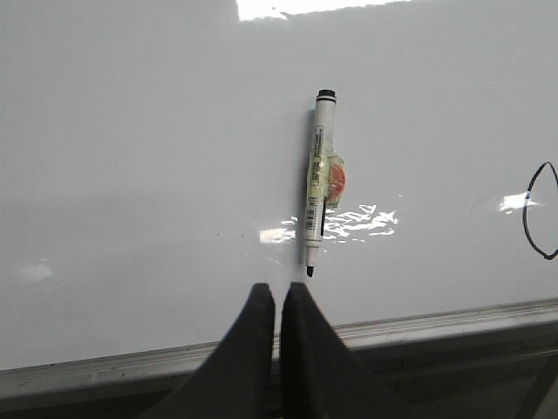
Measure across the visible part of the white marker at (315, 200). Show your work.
Real size ≈ 13.6 cm
Opposite edges: (307, 274), (328, 90)
Size in pixels = √((328 − 307)² + (274 − 90)²) = 185 px
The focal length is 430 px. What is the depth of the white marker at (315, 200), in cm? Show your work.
Distance from the camera = focal length × real size / size in pixels = 430 × 13.6 / 185 = 31.6 cm
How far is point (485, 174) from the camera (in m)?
0.35
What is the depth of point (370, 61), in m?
0.35
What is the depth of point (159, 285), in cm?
31.7
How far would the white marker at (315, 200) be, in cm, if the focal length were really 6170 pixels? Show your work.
Distance from the camera = focal length × real size / size in pixels = 6170 × 13.6 / 185 = 453.6 cm
